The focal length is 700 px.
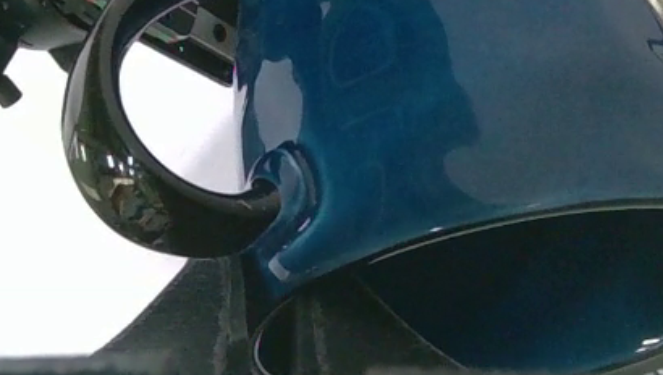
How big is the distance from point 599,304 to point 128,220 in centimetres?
10.0

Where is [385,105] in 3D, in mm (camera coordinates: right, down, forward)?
(8, -12, 105)

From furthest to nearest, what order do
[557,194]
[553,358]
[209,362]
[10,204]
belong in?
1. [10,204]
2. [553,358]
3. [557,194]
4. [209,362]

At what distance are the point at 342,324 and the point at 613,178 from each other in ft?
0.141

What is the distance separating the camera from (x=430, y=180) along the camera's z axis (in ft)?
0.322

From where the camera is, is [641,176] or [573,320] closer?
[641,176]

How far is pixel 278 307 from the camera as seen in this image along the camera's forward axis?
0.307 ft

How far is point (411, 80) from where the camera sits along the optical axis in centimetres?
10.5

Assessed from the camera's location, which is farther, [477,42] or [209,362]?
[477,42]

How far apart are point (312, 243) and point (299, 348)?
2.1cm

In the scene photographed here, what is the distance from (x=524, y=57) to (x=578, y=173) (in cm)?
2.0

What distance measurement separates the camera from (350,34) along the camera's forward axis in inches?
4.42

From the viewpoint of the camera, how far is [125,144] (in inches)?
3.90

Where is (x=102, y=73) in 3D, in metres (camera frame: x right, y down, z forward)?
(-0.035, -0.017, 0.103)

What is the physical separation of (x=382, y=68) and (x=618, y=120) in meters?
0.035

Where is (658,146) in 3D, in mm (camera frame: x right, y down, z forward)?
(47, -6, 104)

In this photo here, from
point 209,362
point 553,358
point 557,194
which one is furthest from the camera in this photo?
point 553,358

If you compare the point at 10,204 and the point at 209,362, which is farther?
the point at 10,204

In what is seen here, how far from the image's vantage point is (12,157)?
2.210 ft

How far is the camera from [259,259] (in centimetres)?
10.7

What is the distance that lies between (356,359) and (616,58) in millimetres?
66

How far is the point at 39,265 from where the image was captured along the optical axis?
0.733 metres

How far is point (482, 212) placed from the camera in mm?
95
